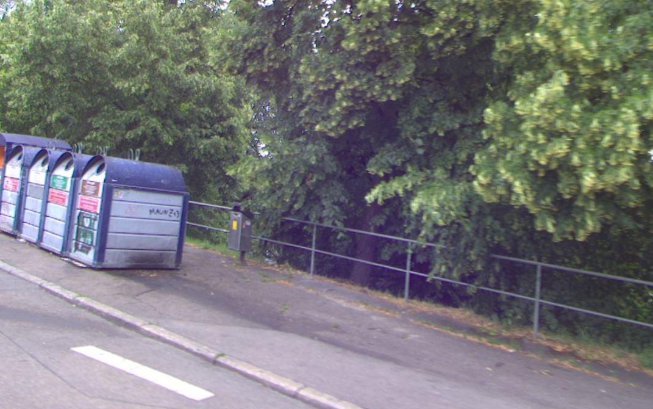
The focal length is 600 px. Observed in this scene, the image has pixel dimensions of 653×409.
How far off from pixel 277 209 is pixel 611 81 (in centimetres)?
617

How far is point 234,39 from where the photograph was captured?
36.8ft

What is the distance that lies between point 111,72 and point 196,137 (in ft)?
8.77

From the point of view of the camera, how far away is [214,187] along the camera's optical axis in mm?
18923

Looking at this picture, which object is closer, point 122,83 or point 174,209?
point 174,209

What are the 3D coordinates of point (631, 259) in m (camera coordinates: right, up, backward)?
(4.01, -0.69, -8.01)

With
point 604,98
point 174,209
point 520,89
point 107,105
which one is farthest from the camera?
point 107,105

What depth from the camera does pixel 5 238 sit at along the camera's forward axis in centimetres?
1129

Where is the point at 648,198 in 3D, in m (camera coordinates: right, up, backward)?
(3.48, 0.07, -6.58)

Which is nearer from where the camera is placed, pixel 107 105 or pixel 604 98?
pixel 604 98

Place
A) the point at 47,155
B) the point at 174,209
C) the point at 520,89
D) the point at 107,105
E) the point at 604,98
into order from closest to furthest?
the point at 604,98
the point at 520,89
the point at 174,209
the point at 47,155
the point at 107,105

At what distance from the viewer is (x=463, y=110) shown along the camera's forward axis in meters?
9.28

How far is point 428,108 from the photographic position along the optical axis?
354 inches

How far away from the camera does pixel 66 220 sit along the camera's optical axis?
32.3ft

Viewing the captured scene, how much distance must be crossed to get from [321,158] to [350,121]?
3.62 ft

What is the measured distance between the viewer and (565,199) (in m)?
6.54

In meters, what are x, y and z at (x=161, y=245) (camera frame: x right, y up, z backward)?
(-2.69, -0.63, -9.76)

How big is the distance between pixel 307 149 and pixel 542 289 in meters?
4.41

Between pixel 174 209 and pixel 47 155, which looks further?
pixel 47 155

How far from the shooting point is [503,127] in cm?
698

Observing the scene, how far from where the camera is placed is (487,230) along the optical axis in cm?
821

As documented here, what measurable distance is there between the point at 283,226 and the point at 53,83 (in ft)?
22.3

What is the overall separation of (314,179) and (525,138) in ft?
13.9
